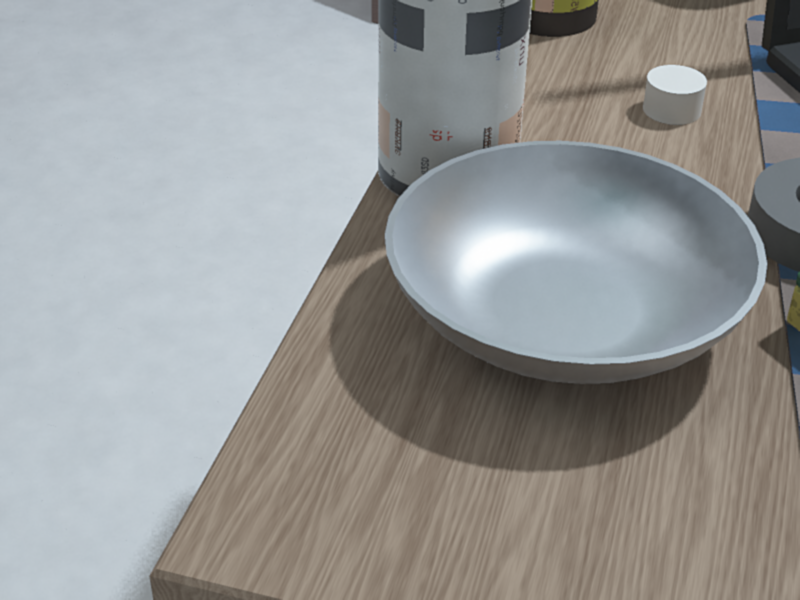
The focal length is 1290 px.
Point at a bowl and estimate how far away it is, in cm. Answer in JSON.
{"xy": [574, 260], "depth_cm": 55.7}
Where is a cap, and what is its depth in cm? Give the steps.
Position in the image: (674, 94)
Edge pixels: (646, 90), (703, 100)
Span in the image = sqrt((703 - 646)^2 + (100 - 90)^2) = 58 px
Actual span ≈ 2.9 cm
Depth = focal length * actual span / span in the image = 1290 * 2.9 / 58 = 64.5 cm
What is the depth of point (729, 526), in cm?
44.4
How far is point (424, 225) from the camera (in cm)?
54.3
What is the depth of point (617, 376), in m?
0.464
